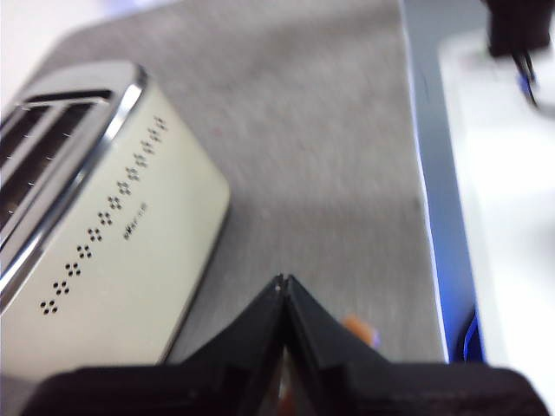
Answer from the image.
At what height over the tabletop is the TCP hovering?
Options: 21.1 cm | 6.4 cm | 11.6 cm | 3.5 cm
21.1 cm
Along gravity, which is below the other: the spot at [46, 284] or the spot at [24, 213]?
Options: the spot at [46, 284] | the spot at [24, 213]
the spot at [46, 284]
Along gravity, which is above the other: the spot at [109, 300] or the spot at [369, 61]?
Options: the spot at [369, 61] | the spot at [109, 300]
the spot at [109, 300]
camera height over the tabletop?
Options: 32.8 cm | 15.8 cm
32.8 cm
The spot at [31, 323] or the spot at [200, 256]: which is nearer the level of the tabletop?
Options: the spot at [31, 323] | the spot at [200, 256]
the spot at [200, 256]
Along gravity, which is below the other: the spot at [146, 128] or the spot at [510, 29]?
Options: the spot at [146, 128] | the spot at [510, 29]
the spot at [510, 29]
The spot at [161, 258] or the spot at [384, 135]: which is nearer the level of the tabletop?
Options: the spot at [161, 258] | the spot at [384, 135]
the spot at [384, 135]
